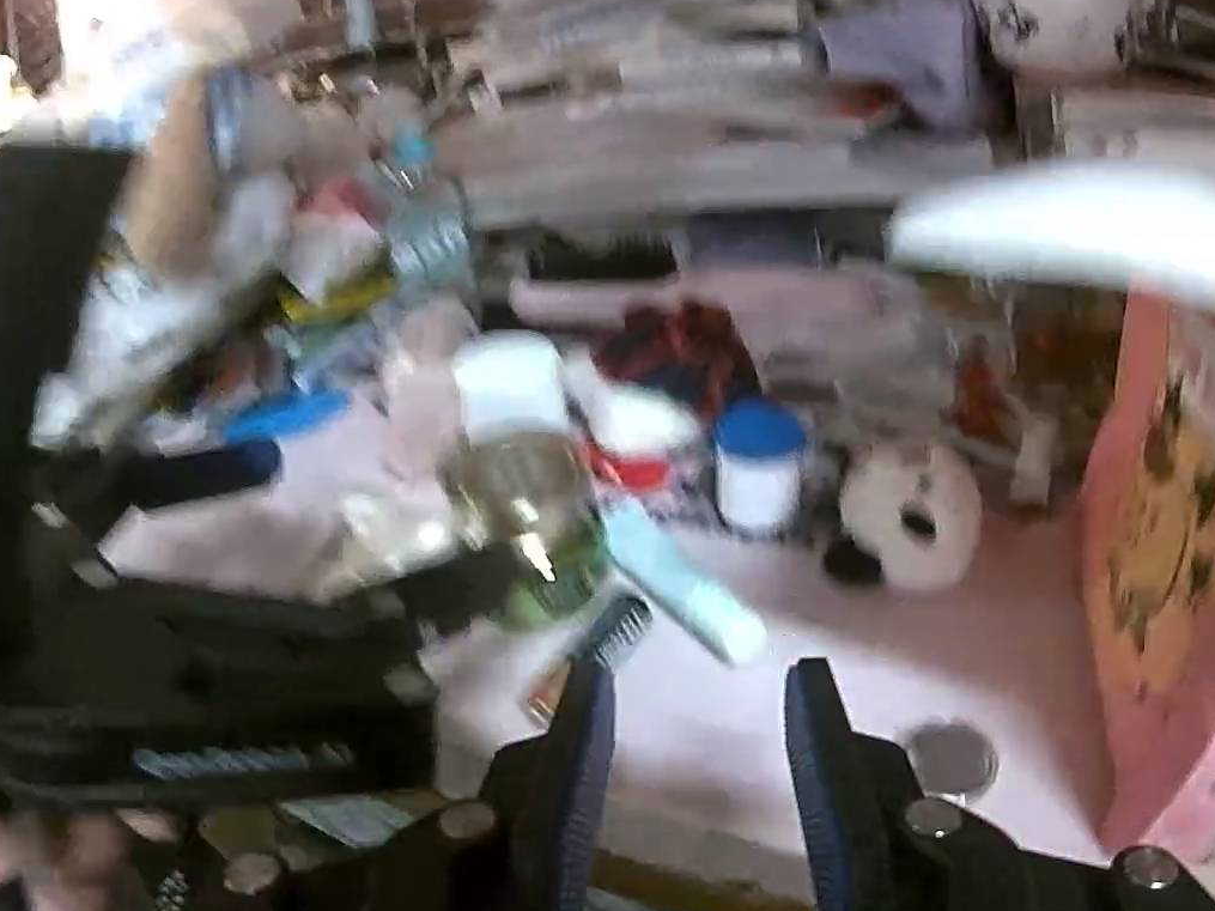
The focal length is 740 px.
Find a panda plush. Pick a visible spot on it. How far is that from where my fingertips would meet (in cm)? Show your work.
Where the fingertips would meet: pixel (706, 691), depth ≈ 12.9 cm
Panda plush: pixel (911, 502), depth ≈ 22.4 cm
Ahead = object depth - fingertip depth = 22.4 - 12.9 = 9.5 cm
Right of the fingertips ≈ 6.5 cm
Down from the fingertips ≈ -3.3 cm
Distance = √(ahead² + right² + down²) = √(9.5² + 6.5² + (-3.3)²) = 12.0 cm
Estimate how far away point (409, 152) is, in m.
0.359
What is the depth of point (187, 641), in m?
0.098
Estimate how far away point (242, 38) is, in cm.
27.4
